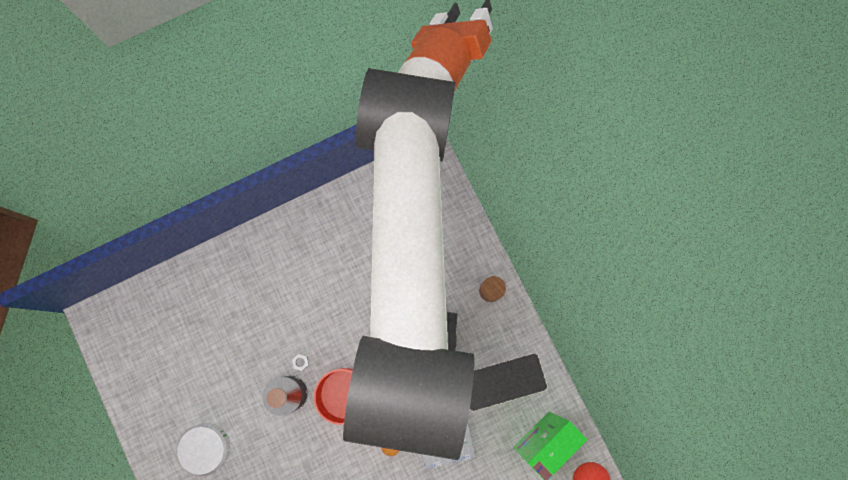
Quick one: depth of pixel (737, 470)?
Approx. 1900 mm.
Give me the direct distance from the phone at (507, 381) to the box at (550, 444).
Approx. 197 mm.
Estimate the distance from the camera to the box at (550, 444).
Approx. 1119 mm.
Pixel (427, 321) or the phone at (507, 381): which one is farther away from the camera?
The phone at (507, 381).
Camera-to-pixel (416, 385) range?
Approx. 658 mm.
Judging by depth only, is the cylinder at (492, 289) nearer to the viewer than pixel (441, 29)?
No.
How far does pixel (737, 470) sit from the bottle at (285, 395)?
Approx. 1299 mm.
